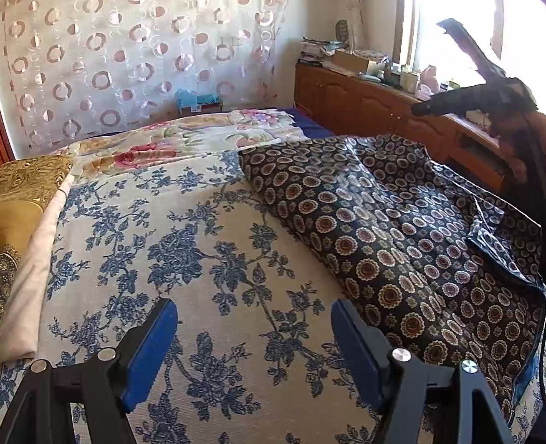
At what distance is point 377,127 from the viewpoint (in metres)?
1.345

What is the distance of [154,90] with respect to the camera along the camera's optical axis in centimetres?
148.5

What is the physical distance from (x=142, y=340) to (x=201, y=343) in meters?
0.069

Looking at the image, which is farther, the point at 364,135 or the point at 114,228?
the point at 364,135

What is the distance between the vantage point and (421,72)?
1140 millimetres

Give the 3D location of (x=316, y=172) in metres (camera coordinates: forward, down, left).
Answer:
(0.241, -0.047, -0.041)

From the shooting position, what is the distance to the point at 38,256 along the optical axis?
14.8 cm

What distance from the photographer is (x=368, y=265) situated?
6.49 inches

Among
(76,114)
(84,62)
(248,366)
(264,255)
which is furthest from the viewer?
(76,114)

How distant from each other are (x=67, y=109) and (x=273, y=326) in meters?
1.953

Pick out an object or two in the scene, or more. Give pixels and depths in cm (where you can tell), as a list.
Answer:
- dark medallion-print garment (406, 251)
- blue floral sheet (193, 251): 19.5 cm

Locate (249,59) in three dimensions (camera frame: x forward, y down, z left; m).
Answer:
(1.616, -1.195, 0.149)

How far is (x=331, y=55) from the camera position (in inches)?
58.66

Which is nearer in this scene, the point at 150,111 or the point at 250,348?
the point at 250,348

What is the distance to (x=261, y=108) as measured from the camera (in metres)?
1.902

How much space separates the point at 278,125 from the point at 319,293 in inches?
43.25

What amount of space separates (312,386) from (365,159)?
277mm

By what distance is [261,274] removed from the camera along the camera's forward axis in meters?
0.183
